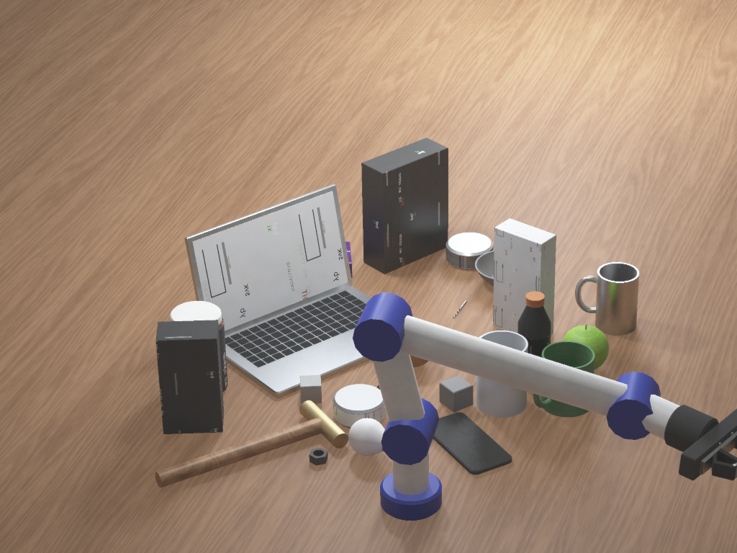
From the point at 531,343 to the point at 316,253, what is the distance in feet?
1.53

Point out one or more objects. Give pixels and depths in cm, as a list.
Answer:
- hammer (258, 446): 308.1 cm

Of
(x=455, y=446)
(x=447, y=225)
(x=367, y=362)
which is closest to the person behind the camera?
(x=455, y=446)

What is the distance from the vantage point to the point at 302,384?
3.21m

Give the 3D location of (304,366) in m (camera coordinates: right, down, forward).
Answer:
(-0.105, 0.149, 3.295)

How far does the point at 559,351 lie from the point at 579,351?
3.2 cm

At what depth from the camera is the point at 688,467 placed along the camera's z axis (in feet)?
9.15

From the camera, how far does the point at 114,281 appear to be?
3.58 metres

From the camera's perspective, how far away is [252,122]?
415.5 centimetres

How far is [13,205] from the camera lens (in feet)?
12.62

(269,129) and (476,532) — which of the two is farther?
(269,129)

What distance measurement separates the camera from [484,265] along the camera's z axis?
3567mm

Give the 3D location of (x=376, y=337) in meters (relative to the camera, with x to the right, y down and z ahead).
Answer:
(0.012, 0.085, 2.803)

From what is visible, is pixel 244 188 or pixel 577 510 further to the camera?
pixel 244 188

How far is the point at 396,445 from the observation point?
2.88 metres

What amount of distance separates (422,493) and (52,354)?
767 mm

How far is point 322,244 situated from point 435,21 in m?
1.28

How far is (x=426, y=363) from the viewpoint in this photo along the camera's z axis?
10.887 feet
